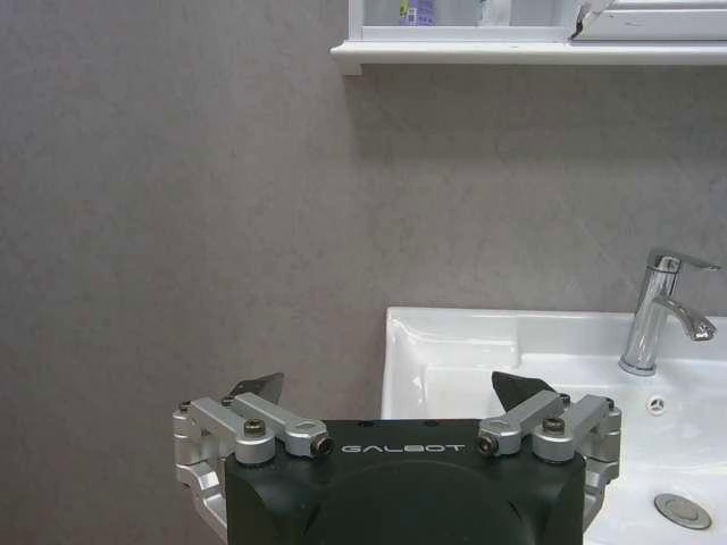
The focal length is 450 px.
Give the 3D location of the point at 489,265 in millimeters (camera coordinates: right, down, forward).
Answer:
(205, -22, 736)

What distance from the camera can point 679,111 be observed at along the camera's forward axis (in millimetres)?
655

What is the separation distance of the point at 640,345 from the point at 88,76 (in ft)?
3.13

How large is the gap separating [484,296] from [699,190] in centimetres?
36.4

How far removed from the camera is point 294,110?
2.263ft

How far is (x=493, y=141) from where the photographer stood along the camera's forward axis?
0.68 meters

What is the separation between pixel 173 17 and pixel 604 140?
0.68m

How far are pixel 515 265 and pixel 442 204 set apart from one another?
15.7 cm

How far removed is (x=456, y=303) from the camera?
0.76 meters

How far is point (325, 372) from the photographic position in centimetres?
81.1

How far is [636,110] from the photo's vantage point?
25.94 inches

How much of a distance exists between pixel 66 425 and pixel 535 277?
3.058 ft

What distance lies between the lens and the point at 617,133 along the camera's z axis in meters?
0.67

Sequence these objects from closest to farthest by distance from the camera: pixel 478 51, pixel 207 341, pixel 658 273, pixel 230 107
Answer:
pixel 478 51 < pixel 658 273 < pixel 230 107 < pixel 207 341

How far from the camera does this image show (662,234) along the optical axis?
2.317ft

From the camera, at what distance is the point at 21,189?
754 millimetres

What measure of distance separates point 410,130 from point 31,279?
2.358 feet

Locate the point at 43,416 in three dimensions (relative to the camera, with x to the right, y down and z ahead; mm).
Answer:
(-634, 273, 876)

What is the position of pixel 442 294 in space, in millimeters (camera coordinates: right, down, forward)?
(131, 27, 756)

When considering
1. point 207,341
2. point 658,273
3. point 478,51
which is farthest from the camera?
point 207,341

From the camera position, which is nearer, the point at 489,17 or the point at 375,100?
the point at 489,17
